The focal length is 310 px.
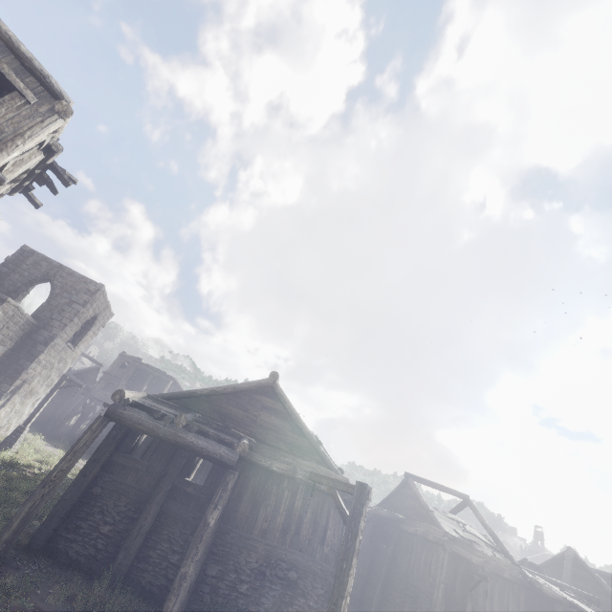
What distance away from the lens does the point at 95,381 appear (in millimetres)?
39969

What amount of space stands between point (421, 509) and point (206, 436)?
1641 centimetres

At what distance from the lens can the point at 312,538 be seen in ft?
36.7

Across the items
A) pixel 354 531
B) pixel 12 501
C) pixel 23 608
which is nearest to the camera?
pixel 354 531

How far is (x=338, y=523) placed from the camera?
457 inches

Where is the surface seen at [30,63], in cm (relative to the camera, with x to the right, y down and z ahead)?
(-678, -595, 752)

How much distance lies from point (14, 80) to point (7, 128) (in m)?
1.18

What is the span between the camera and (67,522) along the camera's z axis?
996 centimetres

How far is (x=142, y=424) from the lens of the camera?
32.4ft

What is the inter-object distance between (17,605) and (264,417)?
7.95 m

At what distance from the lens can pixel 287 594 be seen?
10289 mm

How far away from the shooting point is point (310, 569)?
10.7 metres

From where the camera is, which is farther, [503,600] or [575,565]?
[575,565]

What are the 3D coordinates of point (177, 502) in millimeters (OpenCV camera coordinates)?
(-4551, 6954, 10828)

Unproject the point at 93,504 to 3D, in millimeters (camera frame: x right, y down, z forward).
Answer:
(-7138, 6657, 10266)

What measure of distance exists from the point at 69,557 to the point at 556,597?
22.2 metres

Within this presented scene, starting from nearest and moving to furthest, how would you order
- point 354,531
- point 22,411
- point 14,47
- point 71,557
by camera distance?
1. point 354,531
2. point 14,47
3. point 71,557
4. point 22,411

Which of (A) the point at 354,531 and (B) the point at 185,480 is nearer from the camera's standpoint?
(A) the point at 354,531

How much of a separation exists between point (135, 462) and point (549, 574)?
32392mm

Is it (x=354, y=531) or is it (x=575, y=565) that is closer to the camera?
(x=354, y=531)

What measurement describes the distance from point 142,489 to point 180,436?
9.39 feet

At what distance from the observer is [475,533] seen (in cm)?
1895

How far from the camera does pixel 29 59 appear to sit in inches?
295
